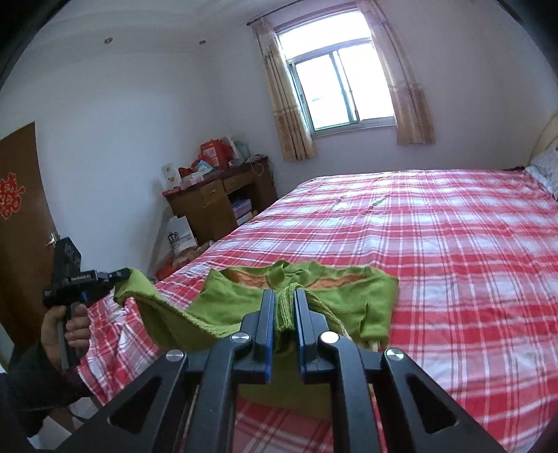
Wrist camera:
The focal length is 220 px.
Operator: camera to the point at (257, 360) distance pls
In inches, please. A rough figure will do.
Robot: Estimated at 3 in.
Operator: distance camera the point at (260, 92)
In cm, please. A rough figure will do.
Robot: I'd estimate 208 cm.
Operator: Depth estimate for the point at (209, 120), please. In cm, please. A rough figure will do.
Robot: The camera is 231 cm from the point at (209, 120).
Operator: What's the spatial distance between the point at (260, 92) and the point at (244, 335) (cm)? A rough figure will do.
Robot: approx 267 cm
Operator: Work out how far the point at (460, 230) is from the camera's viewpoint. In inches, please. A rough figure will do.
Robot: I'd estimate 17 in.
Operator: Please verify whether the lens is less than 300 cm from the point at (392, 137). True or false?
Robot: true
